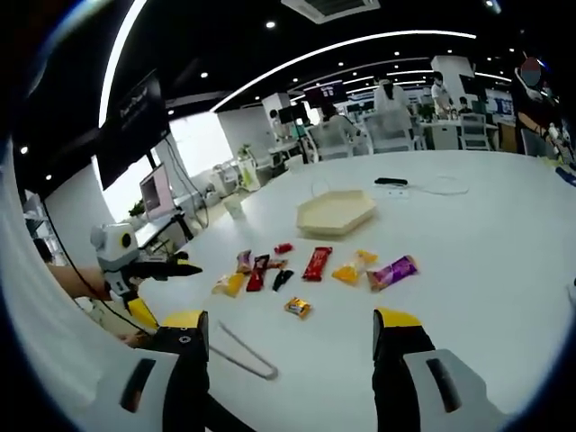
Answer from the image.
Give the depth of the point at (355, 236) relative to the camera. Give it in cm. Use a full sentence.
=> In camera coordinates, the point at (355, 236) has a depth of 38.9cm.
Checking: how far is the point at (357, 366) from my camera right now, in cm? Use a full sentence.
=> The estimated depth of the point at (357, 366) from the camera is 16.4cm.
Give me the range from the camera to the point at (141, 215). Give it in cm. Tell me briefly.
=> The camera is separated from the point at (141, 215) by 201.7cm.
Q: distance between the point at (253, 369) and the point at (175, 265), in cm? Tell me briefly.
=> Straight-line distance, the point at (253, 369) to the point at (175, 265): 21.4cm.
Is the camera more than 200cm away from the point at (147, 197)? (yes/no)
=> No
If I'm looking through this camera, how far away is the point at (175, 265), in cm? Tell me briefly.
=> The camera depth at the point at (175, 265) is 28.6cm.
